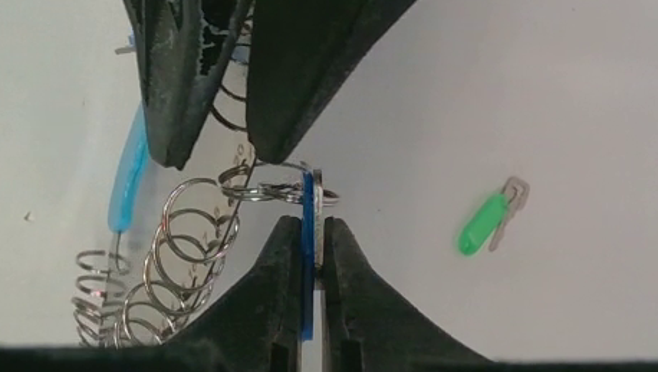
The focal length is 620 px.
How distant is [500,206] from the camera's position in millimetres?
418

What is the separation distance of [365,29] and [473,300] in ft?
1.131

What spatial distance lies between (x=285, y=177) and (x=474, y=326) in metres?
0.189

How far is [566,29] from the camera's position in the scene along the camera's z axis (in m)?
0.425

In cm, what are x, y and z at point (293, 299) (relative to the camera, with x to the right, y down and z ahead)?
(-0.5, 1.7, 9.5)

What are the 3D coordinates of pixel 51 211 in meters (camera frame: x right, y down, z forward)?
(-0.126, 0.012, 0.278)

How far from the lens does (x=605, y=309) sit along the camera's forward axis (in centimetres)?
50.9

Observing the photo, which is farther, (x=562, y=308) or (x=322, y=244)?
(x=562, y=308)

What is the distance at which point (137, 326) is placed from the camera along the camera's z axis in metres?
0.308

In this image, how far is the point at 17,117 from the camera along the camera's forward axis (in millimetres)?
263

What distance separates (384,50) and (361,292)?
0.272 m

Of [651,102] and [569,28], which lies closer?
[569,28]

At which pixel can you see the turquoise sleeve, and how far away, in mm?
[128,171], 292 mm

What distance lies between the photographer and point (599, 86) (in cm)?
45.3

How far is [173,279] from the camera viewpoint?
31.0 centimetres

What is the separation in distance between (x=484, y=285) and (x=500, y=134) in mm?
105

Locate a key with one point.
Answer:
(309,194)

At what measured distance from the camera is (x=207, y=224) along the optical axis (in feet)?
1.026

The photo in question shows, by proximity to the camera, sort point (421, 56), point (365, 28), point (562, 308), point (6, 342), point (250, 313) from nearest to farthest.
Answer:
point (250, 313) → point (365, 28) → point (6, 342) → point (421, 56) → point (562, 308)
